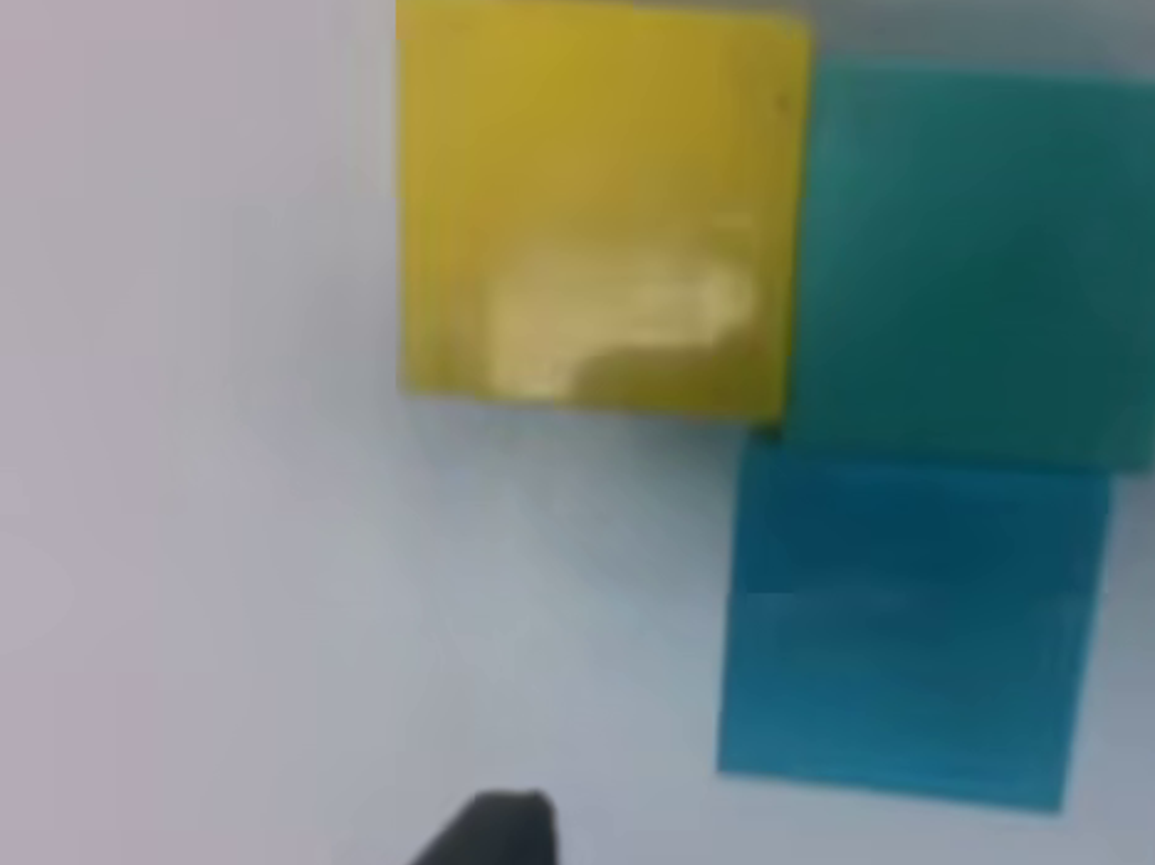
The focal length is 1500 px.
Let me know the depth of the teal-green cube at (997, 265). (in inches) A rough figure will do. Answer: 6 inches
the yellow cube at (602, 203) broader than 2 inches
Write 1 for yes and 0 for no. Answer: 0
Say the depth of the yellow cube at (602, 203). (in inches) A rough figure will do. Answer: 6 inches
